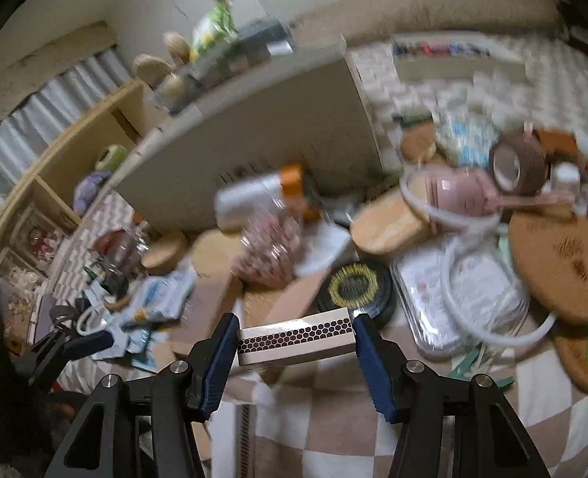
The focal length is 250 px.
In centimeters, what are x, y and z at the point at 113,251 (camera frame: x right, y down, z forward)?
(-25.9, 1.3, 28.7)

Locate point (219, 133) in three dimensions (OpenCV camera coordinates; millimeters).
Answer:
(-63, -90, 190)

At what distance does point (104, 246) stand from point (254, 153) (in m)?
0.310

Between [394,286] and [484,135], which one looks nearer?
[394,286]

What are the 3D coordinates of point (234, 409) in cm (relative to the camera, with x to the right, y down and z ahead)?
(-3.5, 9.7, 11.5)

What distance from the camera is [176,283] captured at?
0.217m

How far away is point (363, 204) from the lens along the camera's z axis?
19.0cm

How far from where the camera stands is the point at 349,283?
150 millimetres

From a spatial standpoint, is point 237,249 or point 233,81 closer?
point 237,249

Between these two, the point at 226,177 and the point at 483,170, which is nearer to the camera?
the point at 483,170

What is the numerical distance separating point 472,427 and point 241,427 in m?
0.123

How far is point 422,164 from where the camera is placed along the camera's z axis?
195 millimetres

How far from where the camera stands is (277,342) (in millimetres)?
107

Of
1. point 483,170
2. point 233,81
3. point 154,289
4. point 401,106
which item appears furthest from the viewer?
point 233,81

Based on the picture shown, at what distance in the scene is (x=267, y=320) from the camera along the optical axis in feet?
0.534

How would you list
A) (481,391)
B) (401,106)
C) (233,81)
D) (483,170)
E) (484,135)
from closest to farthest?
(481,391), (483,170), (484,135), (401,106), (233,81)

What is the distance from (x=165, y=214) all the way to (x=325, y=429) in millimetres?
289

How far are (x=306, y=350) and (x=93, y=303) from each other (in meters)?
0.379

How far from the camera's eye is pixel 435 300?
12.4 centimetres

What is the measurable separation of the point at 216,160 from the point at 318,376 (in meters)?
0.194

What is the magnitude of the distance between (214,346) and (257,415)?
0.260ft

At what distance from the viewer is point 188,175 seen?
0.231 metres

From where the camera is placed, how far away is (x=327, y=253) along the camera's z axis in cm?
18.0
